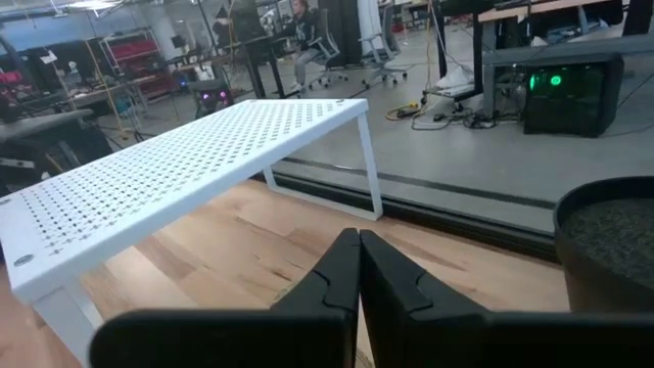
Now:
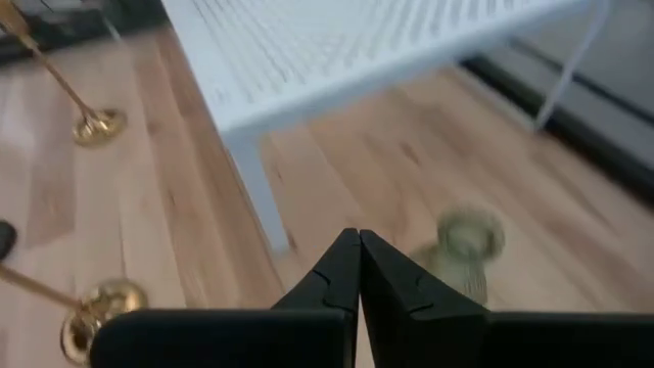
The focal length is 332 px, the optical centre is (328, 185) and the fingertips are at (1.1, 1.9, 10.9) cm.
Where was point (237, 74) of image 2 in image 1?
[47, 237]
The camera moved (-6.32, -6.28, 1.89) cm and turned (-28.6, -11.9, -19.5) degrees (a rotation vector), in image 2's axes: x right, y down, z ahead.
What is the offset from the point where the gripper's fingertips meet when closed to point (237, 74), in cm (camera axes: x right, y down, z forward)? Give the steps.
Same point in image 1: (47, 237)
Lens distortion: small
Without the rotation = (47, 237) rotated by (28.6, 11.9, 19.5) degrees = (152, -13)
Disparity in y = -13 − 74 = -87 px
Pixels from centre = -13 − 185 = -198 px
Depth = (focal length × move down − pixels from centre × move ahead) ÷ disparity = (332 × (-6.28) − (-198) × 1.89) ÷ (-87) = (-2084.96 − (-374.22)) ÷ (-87) = -1710.74 ÷ (-87) = 19.7 cm
Right of the camera = (x − centre x) × depth ÷ focal length = (237 − 328) × 19.7 ÷ 332 = -5.4 cm
Down from the camera = (y − centre y) × depth ÷ focal length = (74 − 185) × 19.7 ÷ 332 = -6.6 cm
Offset = (right, down, depth) − fingertips = (-5.4, -6.6, 19.7) − (1.1, 1.9, 10.9) = (-6.5, -8.5, 8.8) cm
Would closing now pinch that exact spot? no
